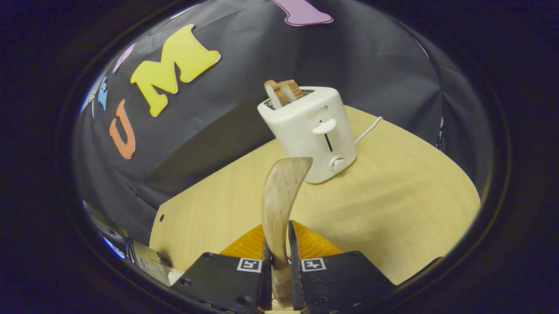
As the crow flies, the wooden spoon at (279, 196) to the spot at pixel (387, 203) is 194 mm.
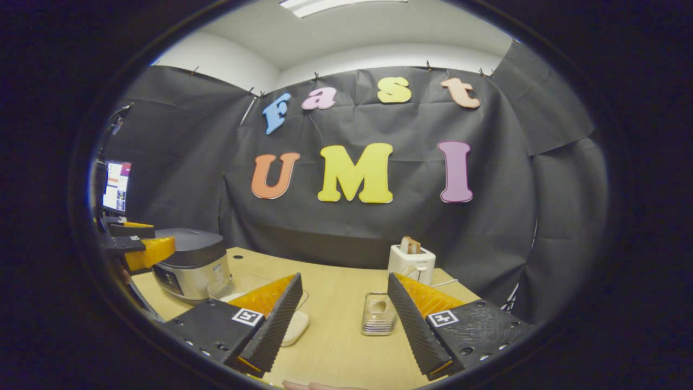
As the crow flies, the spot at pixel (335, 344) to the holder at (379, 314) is 124 mm.
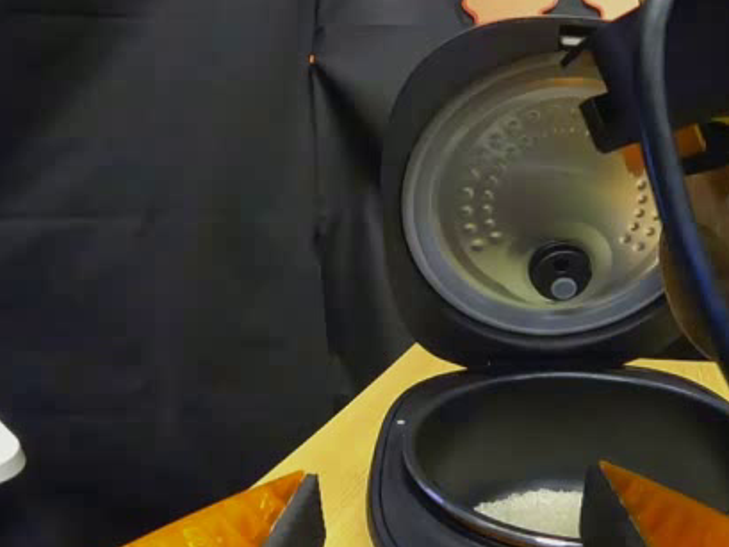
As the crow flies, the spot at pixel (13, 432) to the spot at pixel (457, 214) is 761 mm.
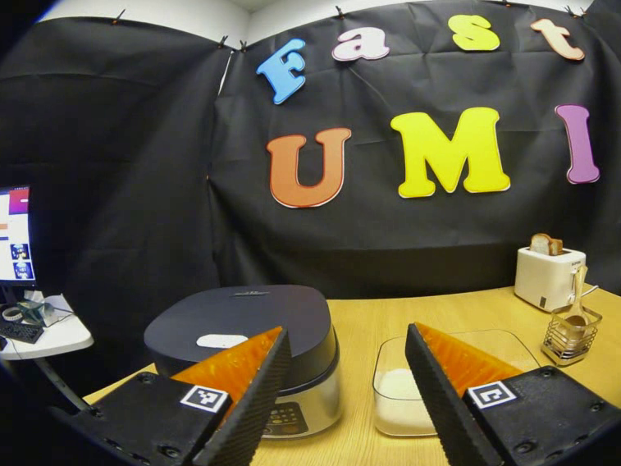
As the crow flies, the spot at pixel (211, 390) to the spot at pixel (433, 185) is 744 mm.
